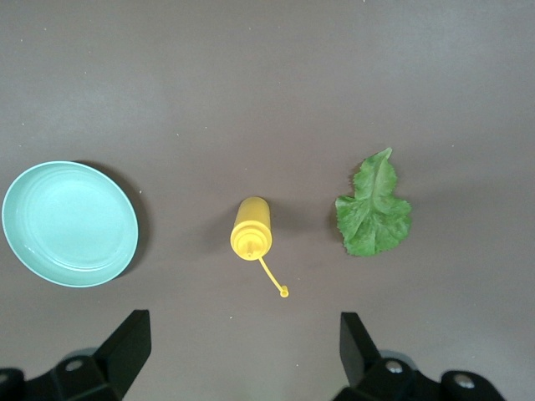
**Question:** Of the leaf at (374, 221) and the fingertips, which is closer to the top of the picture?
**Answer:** The leaf at (374, 221) is nearer the top of the picture than the fingertips.

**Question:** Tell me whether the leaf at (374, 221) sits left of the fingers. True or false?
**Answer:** false

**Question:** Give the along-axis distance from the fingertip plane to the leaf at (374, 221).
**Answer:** Still 33.6 cm.

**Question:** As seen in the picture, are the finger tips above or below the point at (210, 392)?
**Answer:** In the picture, the finger tips are above the point at (210, 392).

